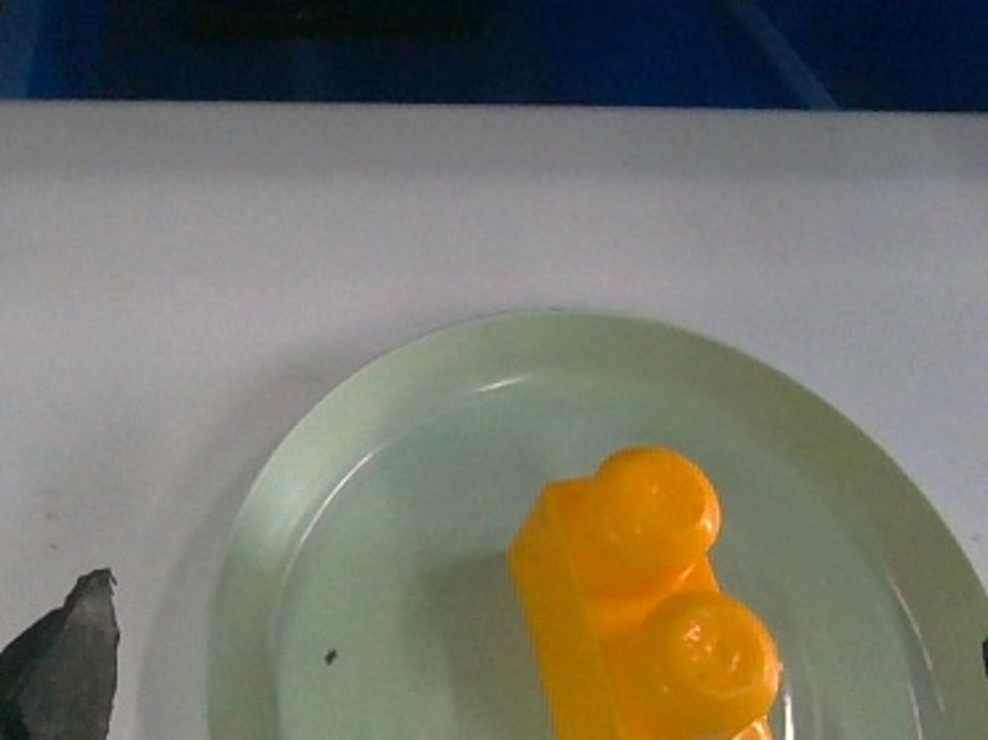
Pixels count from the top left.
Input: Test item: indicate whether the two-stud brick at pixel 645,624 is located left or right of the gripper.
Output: Right.
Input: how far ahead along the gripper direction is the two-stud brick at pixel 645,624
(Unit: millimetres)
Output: Approximately 79 mm.
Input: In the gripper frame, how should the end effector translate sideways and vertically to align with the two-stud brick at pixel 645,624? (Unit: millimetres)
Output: Right 27 mm, down 68 mm.
